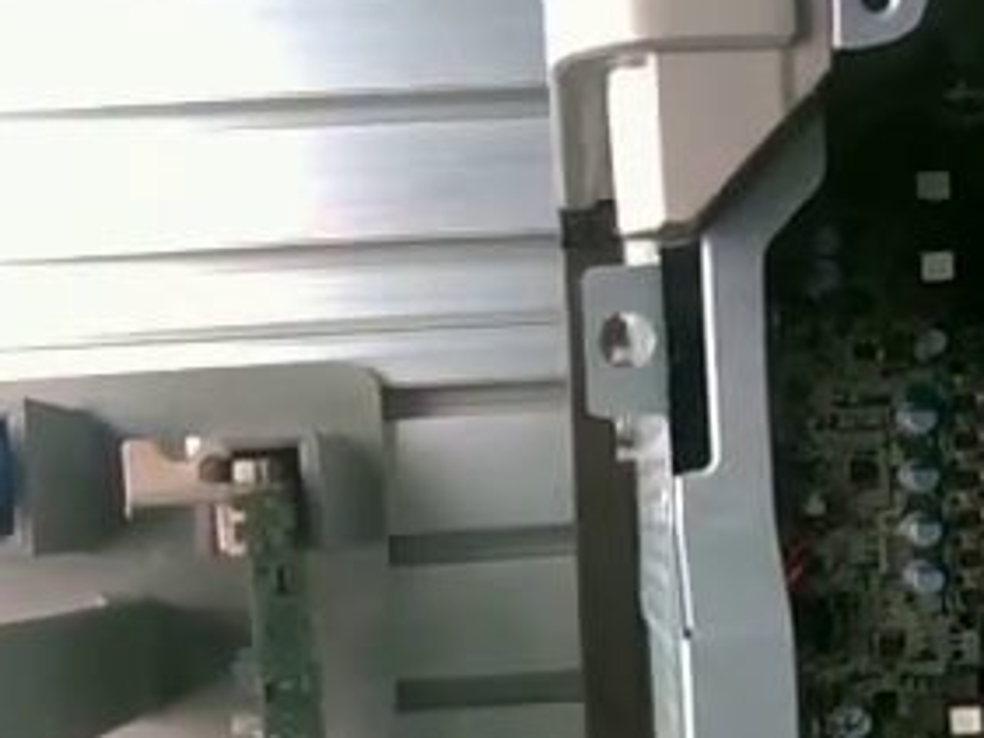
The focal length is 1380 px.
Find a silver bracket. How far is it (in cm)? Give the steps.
Pixel: (621, 299)
Edges: (625, 267), (625, 417)
Apparent span = 417 - 267 = 150 px
Actual span ≈ 2.4 cm
Depth = focal length * actual span / apparent span = 1380 * 2.4 / 150 = 22.1 cm
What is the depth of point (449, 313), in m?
0.373
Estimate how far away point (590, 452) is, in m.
0.357
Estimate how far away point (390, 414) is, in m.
0.374
